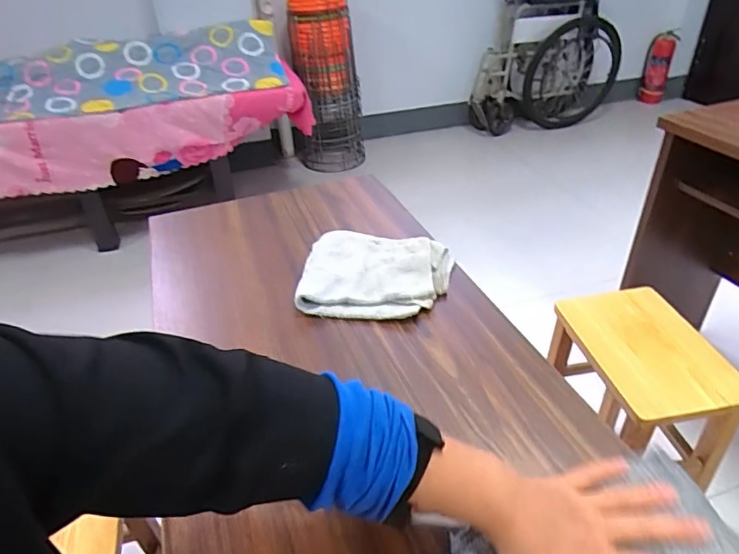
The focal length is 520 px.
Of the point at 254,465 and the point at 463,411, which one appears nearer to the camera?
the point at 254,465

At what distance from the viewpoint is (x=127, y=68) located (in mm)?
2131

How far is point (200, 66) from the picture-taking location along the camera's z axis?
205.3 centimetres

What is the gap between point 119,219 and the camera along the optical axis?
7.473 feet

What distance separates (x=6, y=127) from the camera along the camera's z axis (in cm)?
188.8

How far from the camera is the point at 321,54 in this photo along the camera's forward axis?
8.423ft

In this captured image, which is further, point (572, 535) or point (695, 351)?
point (695, 351)

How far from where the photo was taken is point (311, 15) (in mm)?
2656

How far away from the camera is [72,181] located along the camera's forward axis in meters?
2.09

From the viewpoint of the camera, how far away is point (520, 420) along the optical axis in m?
0.50

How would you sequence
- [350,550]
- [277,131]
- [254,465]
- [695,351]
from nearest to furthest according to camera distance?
[254,465]
[350,550]
[695,351]
[277,131]

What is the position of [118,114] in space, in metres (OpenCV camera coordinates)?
(-0.982, -0.637, 2.030)

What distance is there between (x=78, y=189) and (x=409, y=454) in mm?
2199

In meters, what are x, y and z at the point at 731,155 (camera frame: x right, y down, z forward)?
(0.728, -0.244, 1.044)

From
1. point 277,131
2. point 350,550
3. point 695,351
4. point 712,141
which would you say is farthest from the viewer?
point 277,131

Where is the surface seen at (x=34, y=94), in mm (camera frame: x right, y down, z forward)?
(-1331, -727, 2066)

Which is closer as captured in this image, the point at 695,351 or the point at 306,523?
the point at 306,523

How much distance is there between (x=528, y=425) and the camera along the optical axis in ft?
1.63

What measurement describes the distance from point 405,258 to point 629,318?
591 mm

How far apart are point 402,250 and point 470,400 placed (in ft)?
0.82

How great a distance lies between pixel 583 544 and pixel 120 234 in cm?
233.2

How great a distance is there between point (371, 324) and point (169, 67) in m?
1.95

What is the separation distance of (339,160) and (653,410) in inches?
87.32
